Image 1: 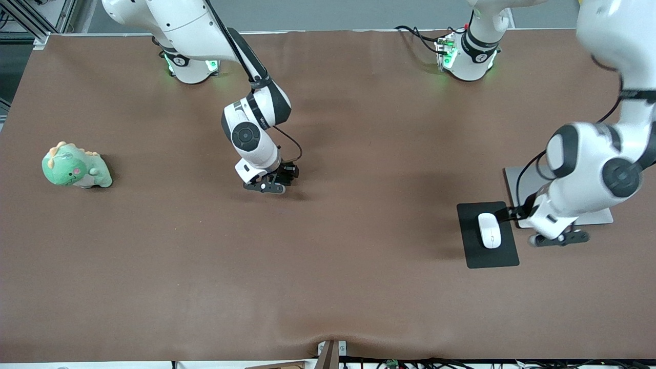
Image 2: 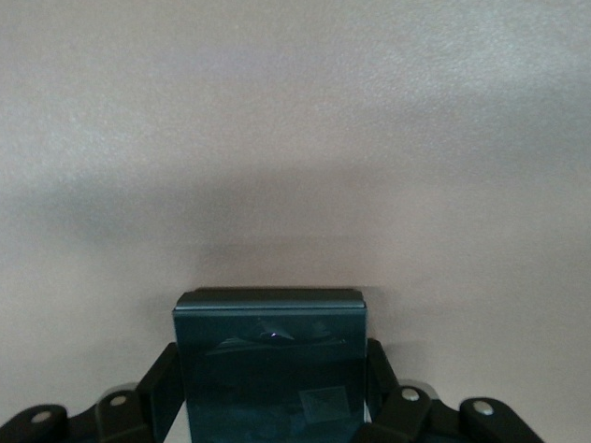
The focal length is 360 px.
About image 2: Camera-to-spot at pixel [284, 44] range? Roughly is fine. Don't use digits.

Five inches.

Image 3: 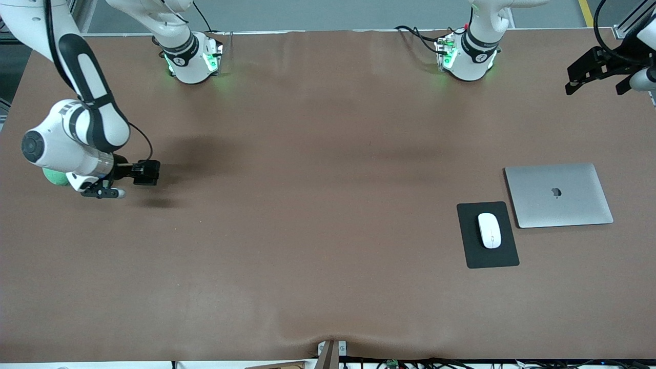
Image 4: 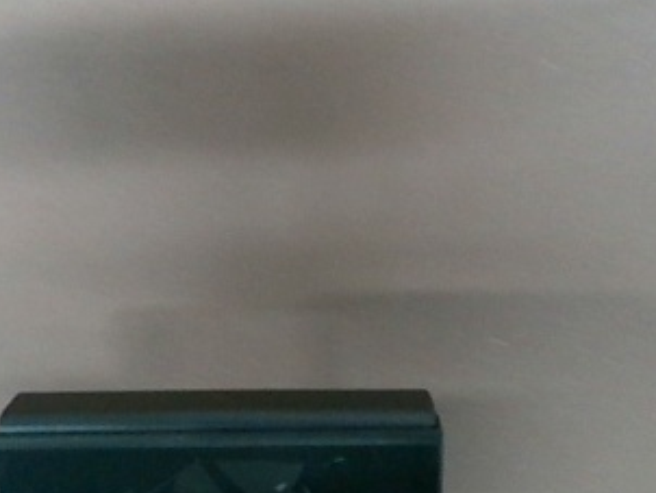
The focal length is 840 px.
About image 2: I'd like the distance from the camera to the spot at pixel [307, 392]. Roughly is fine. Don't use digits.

Five inches.

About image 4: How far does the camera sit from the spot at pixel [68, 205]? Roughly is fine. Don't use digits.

Seven inches.

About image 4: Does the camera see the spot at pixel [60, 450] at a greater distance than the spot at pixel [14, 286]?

No.

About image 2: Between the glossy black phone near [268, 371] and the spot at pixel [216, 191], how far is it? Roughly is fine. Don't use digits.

Three inches.

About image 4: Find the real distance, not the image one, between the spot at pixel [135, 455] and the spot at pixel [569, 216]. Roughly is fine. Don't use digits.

Four inches.

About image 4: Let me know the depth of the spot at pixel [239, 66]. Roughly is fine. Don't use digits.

Seven inches.

